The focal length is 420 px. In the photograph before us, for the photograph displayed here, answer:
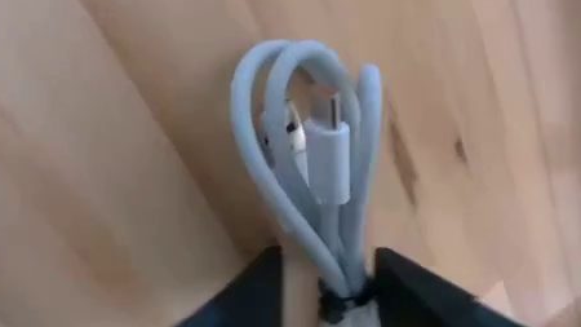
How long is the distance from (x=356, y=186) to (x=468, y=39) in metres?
0.063

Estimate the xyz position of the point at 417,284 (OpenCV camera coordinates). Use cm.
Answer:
(2.5, 2.4, 8.0)

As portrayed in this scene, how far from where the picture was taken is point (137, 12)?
0.090 m

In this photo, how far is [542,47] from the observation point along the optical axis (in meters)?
0.139

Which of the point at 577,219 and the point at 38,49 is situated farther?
the point at 577,219

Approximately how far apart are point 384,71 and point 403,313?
0.065 meters

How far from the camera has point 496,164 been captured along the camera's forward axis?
141 mm

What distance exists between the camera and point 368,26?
11.2 centimetres

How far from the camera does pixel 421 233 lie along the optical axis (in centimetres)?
13.5

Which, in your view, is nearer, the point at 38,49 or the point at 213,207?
the point at 38,49

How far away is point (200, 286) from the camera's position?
0.355ft

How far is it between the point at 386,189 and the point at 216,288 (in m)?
0.057

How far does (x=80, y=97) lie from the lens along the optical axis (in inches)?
3.50

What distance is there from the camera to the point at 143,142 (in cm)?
9.6

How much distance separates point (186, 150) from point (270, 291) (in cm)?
4.1

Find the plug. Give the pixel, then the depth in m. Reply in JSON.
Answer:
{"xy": [329, 150], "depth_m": 0.090}

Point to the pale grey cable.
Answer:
(310, 126)

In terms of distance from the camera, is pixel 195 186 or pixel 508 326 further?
pixel 195 186

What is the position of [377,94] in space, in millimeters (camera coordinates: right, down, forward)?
(20, -16, 98)
